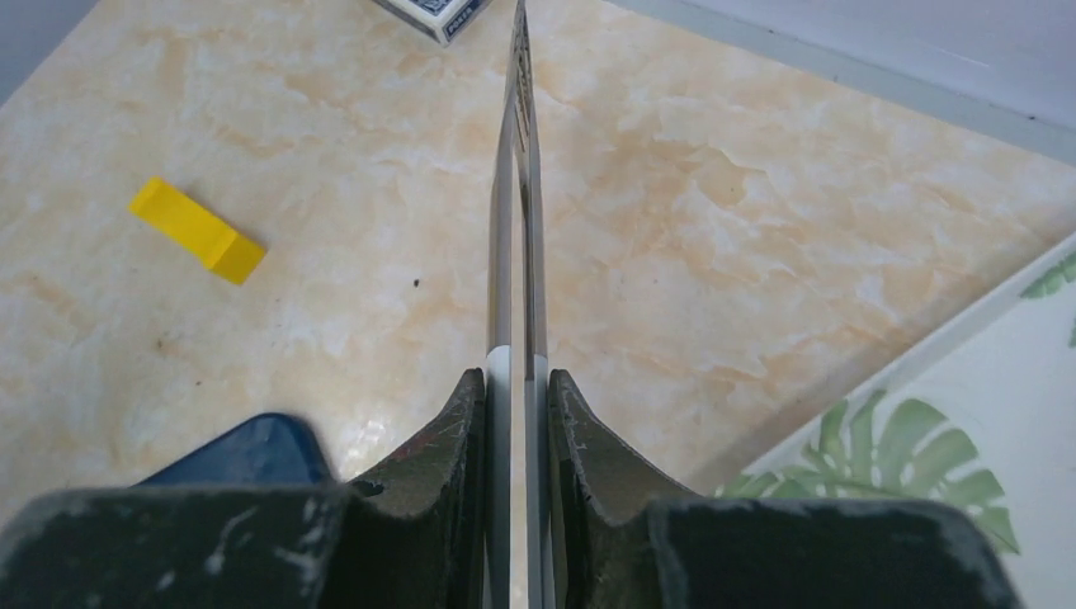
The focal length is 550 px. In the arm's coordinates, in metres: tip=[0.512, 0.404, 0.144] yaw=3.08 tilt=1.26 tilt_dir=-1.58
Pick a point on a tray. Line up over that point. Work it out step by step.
Tray: at (951, 432)
Where the gripper would land: (564, 445)
Gap right in the picture ≈ 0.163 m
Gap up in the picture ≈ 0.001 m
Picture right, in the arm's axes = (cos(yaw), sin(yaw)) = (cos(3.08), sin(3.08)) = (-0.998, 0.062)
Picture up, in the arm's axes = (-sin(yaw), cos(yaw)) = (-0.062, -0.998)
Move = gap right · picture right + gap up · picture up = 0.163 · (-0.998, 0.062) + 0.001 · (-0.062, -0.998) = (-0.163, 0.009) m
New position = tip + move = (0.512, 0.404) + (-0.163, 0.009) = (0.349, 0.413) m
Length of the move = √((-0.163)² + 0.009²) = 0.163 m
Lined up already (within 0.02 m)? 0.163 ≥ 0.02, so no
